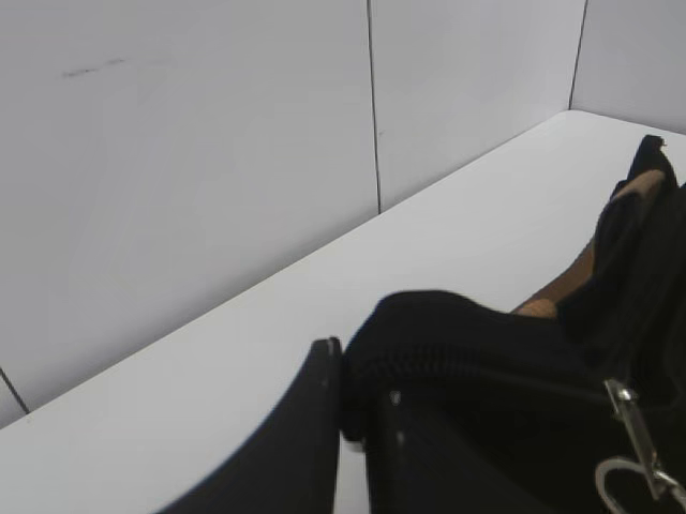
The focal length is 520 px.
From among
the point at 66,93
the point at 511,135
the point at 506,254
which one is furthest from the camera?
the point at 511,135

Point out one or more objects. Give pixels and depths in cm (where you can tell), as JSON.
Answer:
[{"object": "pale panelled wall", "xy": [214, 161], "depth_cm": 47.3}, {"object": "zip track", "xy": [429, 360]}]

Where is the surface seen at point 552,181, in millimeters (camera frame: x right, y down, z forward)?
(255, -75, 654)

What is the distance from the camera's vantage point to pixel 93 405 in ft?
1.337

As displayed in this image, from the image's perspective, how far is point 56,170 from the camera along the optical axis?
38.8cm

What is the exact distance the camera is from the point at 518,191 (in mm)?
641

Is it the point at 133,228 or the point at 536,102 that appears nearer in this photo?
the point at 133,228

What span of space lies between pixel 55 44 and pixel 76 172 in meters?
0.091

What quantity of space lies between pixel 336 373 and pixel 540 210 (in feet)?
1.812

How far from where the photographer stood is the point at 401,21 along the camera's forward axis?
0.552m

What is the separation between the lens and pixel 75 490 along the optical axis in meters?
0.349

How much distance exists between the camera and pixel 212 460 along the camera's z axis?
364 millimetres

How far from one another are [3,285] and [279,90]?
27.6 centimetres

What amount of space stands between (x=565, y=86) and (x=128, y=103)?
673 millimetres

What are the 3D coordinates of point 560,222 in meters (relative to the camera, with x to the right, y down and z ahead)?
(0.234, -0.022, 0.580)

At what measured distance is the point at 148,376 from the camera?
1.402ft

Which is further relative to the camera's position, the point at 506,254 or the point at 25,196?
the point at 506,254

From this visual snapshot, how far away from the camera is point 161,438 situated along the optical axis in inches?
14.87
